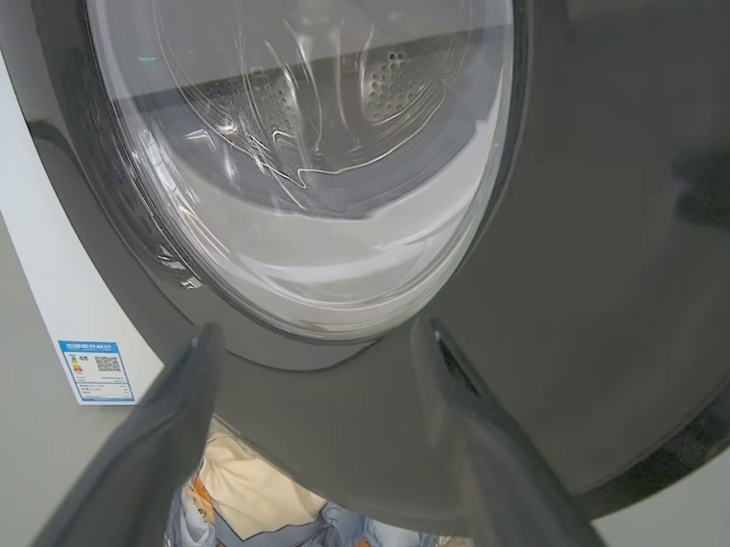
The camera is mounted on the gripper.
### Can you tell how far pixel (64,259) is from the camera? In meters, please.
0.43 meters

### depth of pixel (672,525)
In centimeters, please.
54 centimeters

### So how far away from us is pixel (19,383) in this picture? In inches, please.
23 inches

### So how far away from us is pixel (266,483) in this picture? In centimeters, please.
43 centimeters

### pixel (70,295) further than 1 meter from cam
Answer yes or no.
no

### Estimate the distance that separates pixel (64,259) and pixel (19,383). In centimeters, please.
28 centimeters

